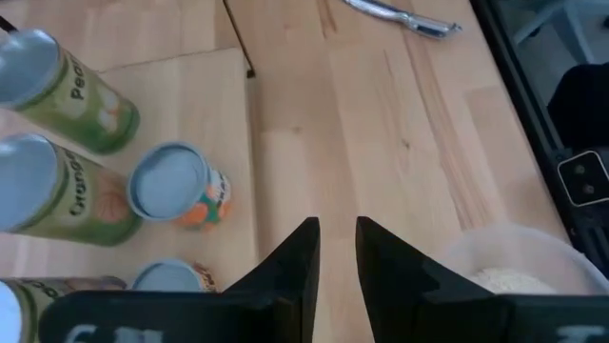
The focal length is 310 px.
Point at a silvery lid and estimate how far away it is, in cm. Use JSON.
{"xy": [29, 157], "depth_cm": 20.8}
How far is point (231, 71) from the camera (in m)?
0.329
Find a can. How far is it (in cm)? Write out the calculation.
Pixel: (53, 90)
Endpoints: (48, 128), (80, 62)
Apparent span = √((80 − 48)² + (128 − 62)²) = 73 px
Actual span ≈ 5.9 cm
Depth = focal length × actual span ÷ apparent span = 310 × 5.9 ÷ 73 = 25.1 cm
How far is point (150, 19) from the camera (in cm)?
43.2
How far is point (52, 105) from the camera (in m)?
0.233
